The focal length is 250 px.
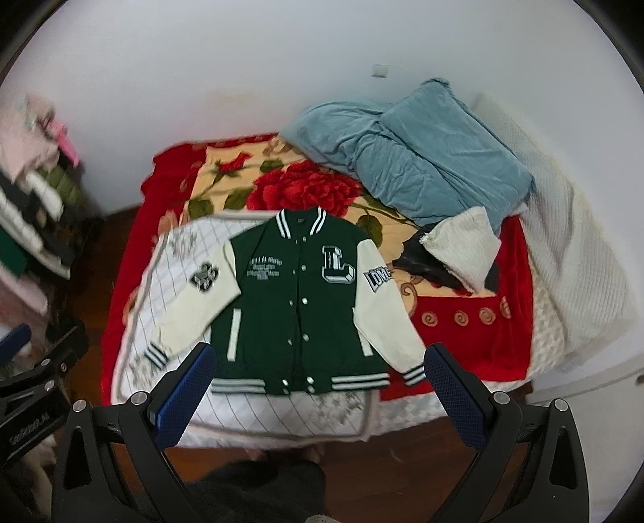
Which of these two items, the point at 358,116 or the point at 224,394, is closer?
the point at 224,394

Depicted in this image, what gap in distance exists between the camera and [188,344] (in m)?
0.697

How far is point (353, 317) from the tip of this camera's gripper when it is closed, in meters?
0.664

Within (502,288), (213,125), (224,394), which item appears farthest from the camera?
(213,125)

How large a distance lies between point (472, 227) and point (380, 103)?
0.780m

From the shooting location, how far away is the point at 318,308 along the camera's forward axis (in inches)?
31.09

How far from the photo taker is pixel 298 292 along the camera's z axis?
81.9cm

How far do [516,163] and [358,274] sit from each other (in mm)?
937

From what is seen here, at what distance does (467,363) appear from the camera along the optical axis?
2.333ft

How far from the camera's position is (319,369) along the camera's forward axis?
0.679 m

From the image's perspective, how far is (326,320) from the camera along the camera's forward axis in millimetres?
767

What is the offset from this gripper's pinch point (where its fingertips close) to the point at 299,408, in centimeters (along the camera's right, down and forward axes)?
(-7.2, 36.3, 49.2)

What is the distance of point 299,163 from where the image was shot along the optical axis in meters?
1.180

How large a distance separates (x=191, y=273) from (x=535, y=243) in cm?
161.7

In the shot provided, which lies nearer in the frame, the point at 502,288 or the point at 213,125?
the point at 502,288

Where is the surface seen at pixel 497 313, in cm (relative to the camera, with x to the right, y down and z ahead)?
(70.1, 17.8, 80.6)

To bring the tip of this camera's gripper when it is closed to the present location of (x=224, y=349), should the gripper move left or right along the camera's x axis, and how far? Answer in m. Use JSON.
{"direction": "left", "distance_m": 0.310}

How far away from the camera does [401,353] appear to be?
0.701 m

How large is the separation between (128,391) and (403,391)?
898 millimetres

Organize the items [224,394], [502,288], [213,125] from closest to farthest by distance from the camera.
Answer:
[224,394], [502,288], [213,125]

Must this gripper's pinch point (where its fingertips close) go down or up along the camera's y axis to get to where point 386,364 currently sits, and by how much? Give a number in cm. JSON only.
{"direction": "down", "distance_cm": 25.1}

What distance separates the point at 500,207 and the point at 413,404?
2.894ft

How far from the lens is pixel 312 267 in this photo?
868mm

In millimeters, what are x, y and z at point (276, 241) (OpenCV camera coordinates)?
(-179, -104, 919)

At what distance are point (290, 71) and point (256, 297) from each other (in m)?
1.185

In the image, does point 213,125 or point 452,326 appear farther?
point 213,125

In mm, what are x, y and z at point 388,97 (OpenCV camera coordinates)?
(392, -1045, 1203)
